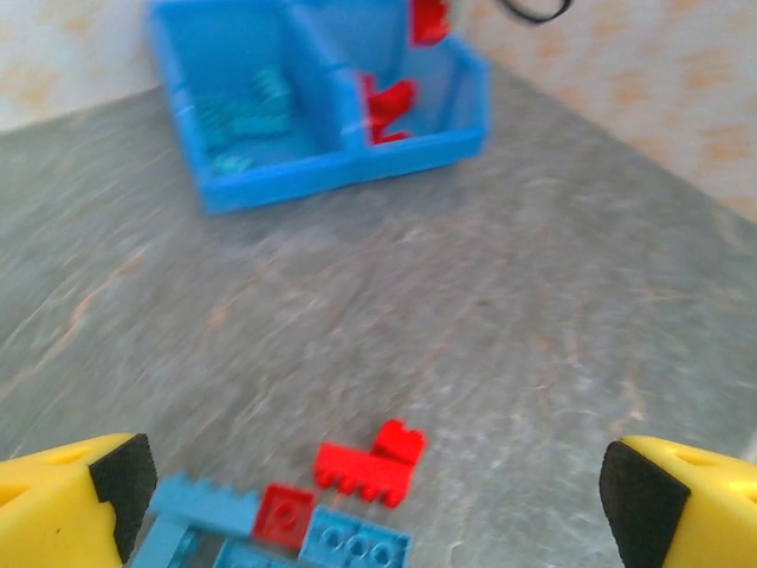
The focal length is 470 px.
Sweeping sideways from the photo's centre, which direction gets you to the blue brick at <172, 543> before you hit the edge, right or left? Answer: left
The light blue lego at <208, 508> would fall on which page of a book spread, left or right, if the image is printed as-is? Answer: left
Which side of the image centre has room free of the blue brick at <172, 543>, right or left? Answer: right
